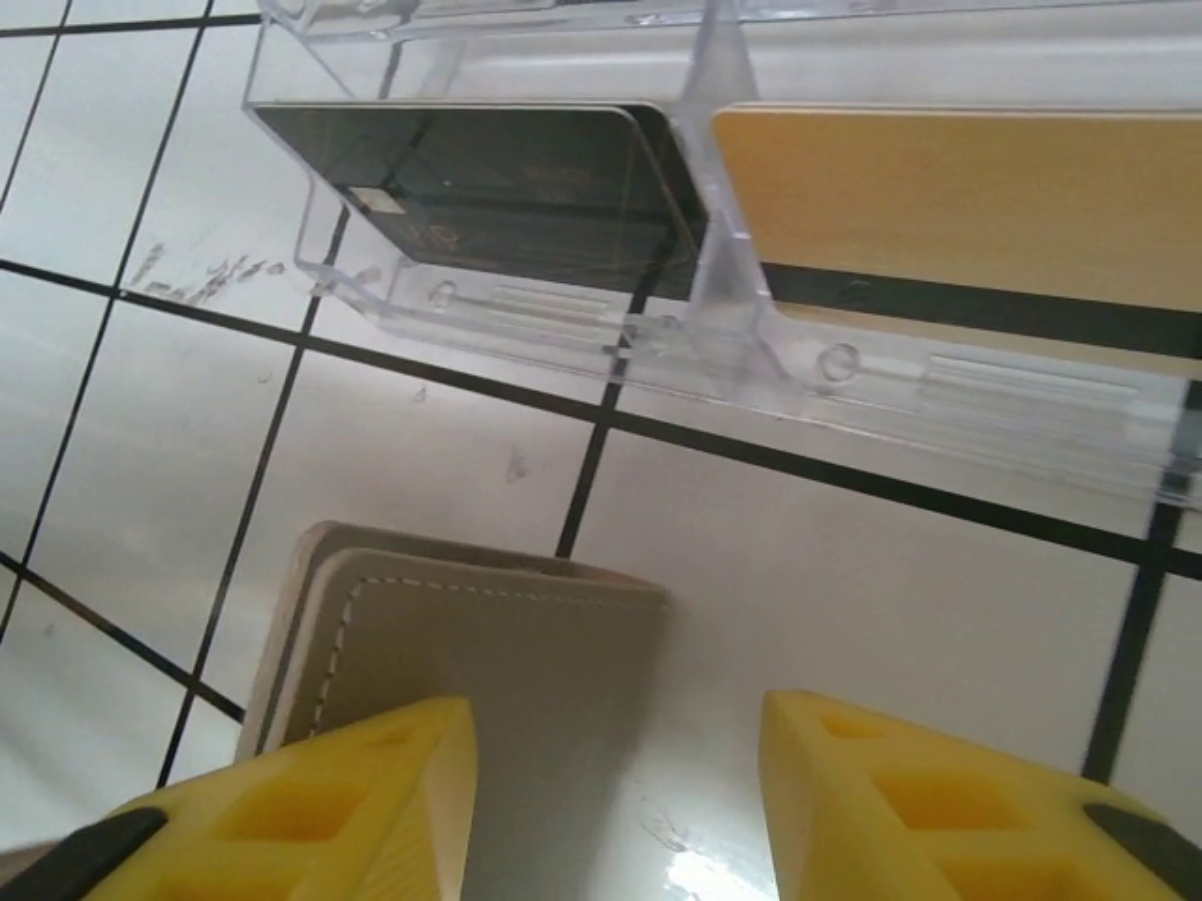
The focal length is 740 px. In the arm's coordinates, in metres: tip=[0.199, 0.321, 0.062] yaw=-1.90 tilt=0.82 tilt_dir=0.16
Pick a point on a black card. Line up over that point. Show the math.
Black card: at (489, 188)
Where the gripper would land: (739, 700)
Error right in the picture: about -0.030 m
Error up in the picture: about 0.093 m
Picture right, in the arm's axes = (cos(yaw), sin(yaw)) = (cos(-1.90), sin(-1.90)) = (-0.323, -0.946)
Picture up, in the arm's axes = (-sin(yaw), cos(yaw)) = (0.946, -0.323)
Move = error right * picture right + error up * picture up = -0.030 * (-0.323, -0.946) + 0.093 * (0.946, -0.323) = (0.098, -0.002) m
New position = tip + move = (0.199, 0.321) + (0.098, -0.002) = (0.297, 0.319) m
Distance to move = sqrt(0.098^2 + (-0.002)^2) = 0.098 m
Lined up before moving (within 0.02 m)? 0.098 >= 0.02, so no
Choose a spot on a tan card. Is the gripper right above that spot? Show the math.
Tan card: at (958, 209)
Where the gripper would land: (739, 700)
Error right in the picture: about 0.047 m
Error up in the picture: about 0.065 m
Picture right, in the arm's axes = (cos(yaw), sin(yaw)) = (cos(-1.90), sin(-1.90)) = (-0.323, -0.946)
Picture up, in the arm's axes = (-sin(yaw), cos(yaw)) = (0.946, -0.323)
Move = error right * picture right + error up * picture up = 0.047 * (-0.323, -0.946) + 0.065 * (0.946, -0.323) = (0.046, -0.065) m
New position = tip + move = (0.199, 0.321) + (0.046, -0.065) = (0.245, 0.256) m
Distance to move = sqrt(0.046^2 + (-0.065)^2) = 0.080 m
Lined up (within 0.02 m)? 0.080 >= 0.02, so no
